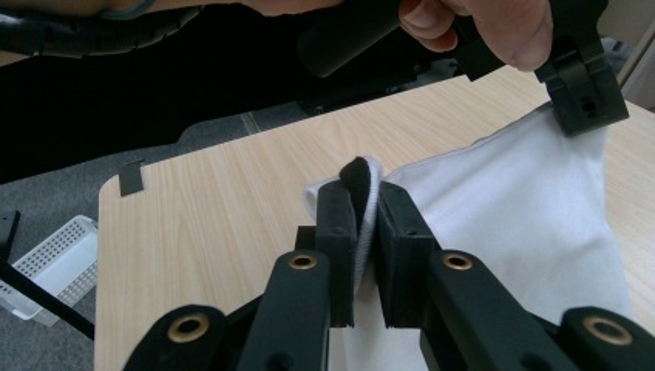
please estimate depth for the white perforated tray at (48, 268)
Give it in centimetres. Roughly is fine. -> 100
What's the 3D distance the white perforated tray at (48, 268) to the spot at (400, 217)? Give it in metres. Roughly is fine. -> 1.28
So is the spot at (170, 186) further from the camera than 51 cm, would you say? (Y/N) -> N
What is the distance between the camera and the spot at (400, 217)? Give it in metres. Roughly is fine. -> 0.08
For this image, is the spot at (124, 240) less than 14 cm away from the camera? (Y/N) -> N
